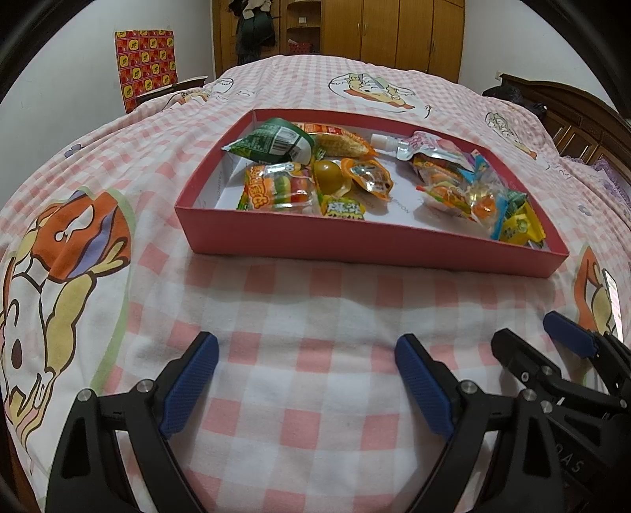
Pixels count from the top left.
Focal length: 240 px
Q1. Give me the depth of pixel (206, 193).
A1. 13.3 centimetres

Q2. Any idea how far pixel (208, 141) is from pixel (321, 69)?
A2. 62.8 centimetres

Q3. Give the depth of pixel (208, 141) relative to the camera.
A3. 20.8 centimetres

